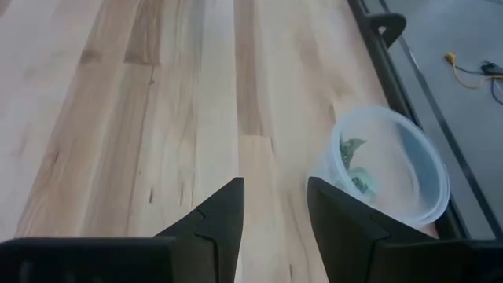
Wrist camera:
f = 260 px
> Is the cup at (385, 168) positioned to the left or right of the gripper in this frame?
Right
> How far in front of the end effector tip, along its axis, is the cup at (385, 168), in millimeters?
Around 134 millimeters
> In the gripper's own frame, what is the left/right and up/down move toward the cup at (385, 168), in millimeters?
Right 123 millimeters, then down 58 millimeters
